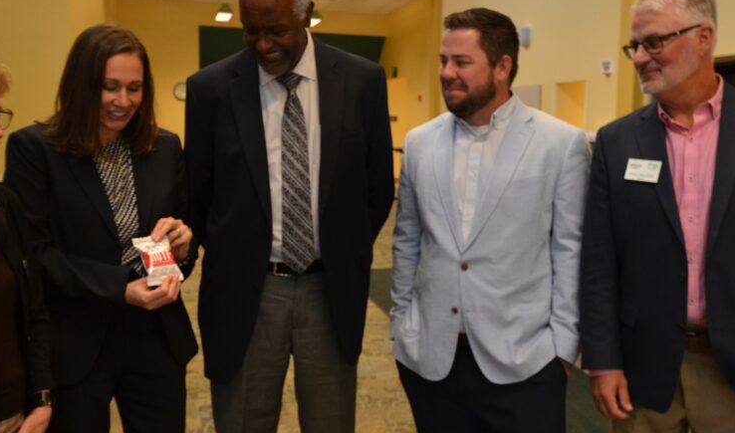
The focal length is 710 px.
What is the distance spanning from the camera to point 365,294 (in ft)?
6.87

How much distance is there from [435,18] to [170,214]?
11.8 metres

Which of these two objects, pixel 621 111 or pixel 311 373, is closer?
pixel 311 373

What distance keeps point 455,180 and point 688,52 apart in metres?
0.65

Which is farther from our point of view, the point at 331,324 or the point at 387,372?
the point at 387,372

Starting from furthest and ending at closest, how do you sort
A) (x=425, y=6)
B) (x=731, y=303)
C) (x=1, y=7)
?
1. (x=425, y=6)
2. (x=1, y=7)
3. (x=731, y=303)

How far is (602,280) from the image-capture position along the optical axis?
190 cm

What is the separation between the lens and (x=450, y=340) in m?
1.93

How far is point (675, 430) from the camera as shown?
1942 millimetres

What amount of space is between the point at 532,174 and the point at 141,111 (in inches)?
41.9

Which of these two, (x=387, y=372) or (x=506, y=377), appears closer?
(x=506, y=377)

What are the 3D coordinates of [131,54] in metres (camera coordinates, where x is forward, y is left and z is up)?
(1.86, 0.62, 0.42)

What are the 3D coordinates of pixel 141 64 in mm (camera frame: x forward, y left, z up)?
(1908, 606, 409)

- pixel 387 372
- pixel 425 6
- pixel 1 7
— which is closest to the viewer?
pixel 387 372

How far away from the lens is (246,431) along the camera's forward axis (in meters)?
2.04

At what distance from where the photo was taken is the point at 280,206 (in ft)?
6.49

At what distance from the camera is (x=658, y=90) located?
1.86 meters

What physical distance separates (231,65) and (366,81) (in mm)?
384

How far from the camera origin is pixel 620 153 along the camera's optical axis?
74.8 inches

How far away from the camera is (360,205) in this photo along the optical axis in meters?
2.05

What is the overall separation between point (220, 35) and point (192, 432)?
1329 centimetres

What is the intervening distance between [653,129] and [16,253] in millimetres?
1618

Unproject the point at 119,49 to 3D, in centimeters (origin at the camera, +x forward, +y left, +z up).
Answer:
(183, 64, 43)
